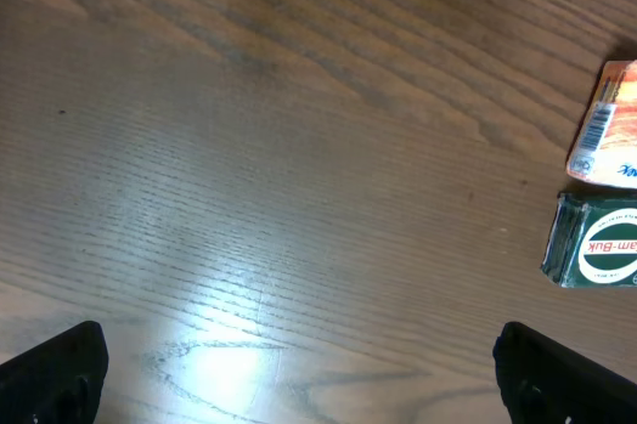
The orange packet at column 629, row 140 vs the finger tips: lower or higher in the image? higher
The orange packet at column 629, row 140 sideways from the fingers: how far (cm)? 20.2 right
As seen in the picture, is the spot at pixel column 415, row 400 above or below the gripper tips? below
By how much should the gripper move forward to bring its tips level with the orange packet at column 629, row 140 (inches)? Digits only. 6.3
